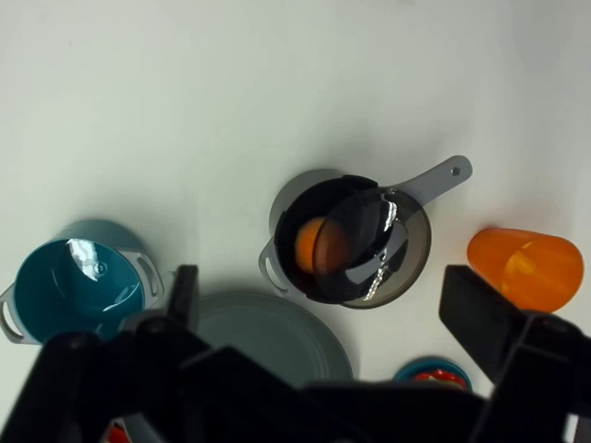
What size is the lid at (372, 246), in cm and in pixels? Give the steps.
True size ≈ 11.1 cm
Edges: (340, 303), (403, 193)
Size in pixels = sqrt((403 - 340)^2 + (303 - 193)^2) = 127 px
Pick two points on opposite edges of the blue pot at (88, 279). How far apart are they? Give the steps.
True size ≈ 15.1 cm
Edges: (9, 340), (142, 243)
Size in pixels = sqrt((142 - 9)^2 + (340 - 243)^2) = 165 px
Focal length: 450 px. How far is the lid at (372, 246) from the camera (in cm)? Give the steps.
Distance from the camera = focal length * true size / size in pixels = 450 * 11.1 / 127 = 39.3 cm
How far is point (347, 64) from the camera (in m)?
0.429
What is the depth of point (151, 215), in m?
0.465
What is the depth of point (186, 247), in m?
0.477
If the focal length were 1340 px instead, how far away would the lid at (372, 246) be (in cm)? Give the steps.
Distance from the camera = focal length * true size / size in pixels = 1340 * 11.1 / 127 = 117.1 cm
